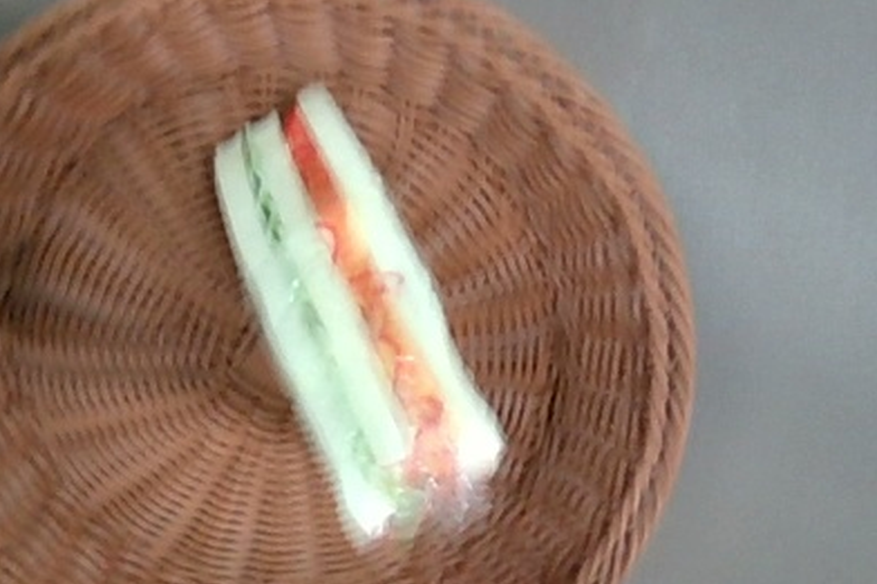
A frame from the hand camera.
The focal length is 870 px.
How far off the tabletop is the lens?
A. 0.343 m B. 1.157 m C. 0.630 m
A
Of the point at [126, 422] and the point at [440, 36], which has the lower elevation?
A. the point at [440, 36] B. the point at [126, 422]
B
